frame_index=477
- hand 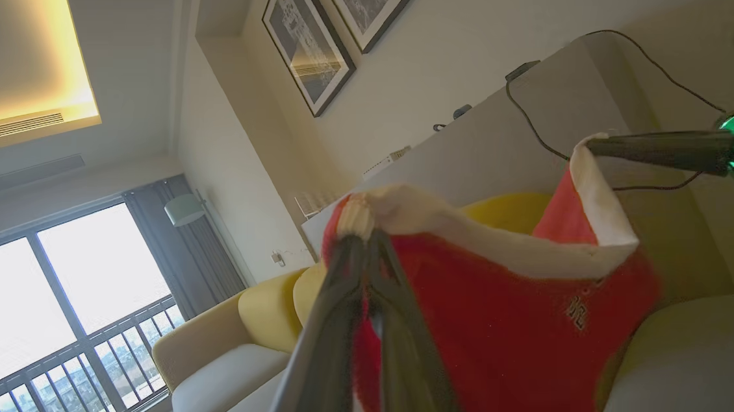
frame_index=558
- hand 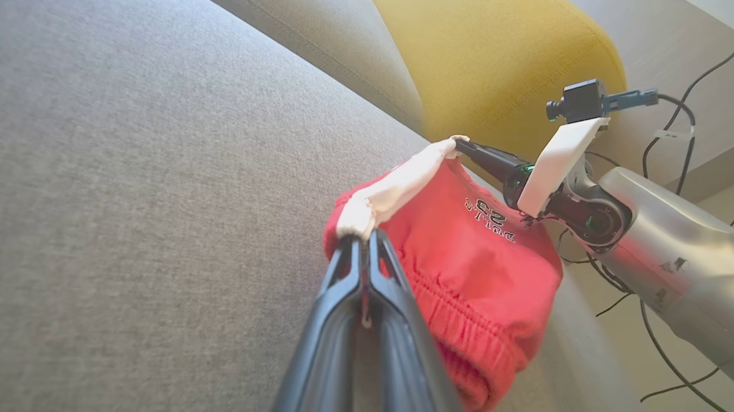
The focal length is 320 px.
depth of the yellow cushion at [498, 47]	66 centimeters
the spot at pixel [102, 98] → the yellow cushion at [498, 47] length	72 centimeters
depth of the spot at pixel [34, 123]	10 centimeters
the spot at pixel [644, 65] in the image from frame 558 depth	71 centimeters
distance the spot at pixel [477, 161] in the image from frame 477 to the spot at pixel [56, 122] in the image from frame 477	307 centimeters
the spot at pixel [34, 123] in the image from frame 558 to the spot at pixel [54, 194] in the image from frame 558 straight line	3 centimeters
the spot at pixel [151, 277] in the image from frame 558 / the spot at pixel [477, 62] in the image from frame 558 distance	74 centimeters
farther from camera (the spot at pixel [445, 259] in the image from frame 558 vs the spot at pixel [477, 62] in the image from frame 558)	The spot at pixel [477, 62] in the image from frame 558
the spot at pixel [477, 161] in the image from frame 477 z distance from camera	83 centimeters
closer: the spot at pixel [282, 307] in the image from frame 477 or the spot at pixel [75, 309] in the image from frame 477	The spot at pixel [282, 307] in the image from frame 477
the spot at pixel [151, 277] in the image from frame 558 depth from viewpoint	10 centimeters
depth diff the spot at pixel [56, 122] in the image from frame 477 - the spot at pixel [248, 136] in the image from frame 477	41 centimeters
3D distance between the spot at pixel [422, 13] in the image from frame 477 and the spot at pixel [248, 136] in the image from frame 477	122 centimeters
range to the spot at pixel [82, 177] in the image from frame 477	305 centimeters
